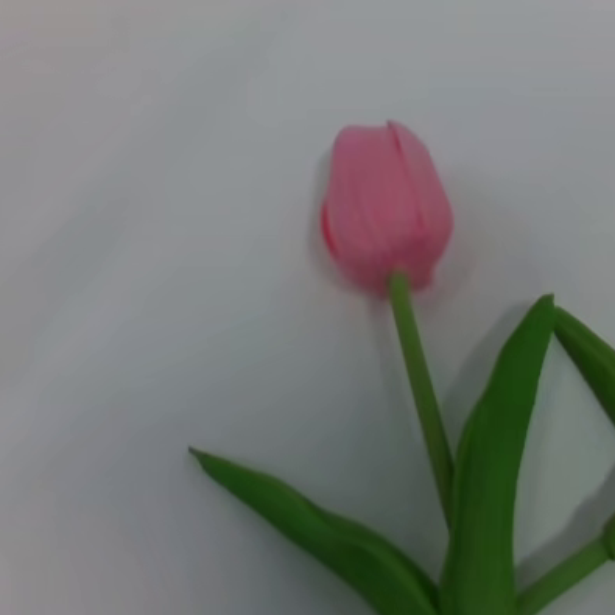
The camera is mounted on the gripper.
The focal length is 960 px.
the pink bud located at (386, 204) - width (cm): 3.2
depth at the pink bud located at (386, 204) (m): 0.240
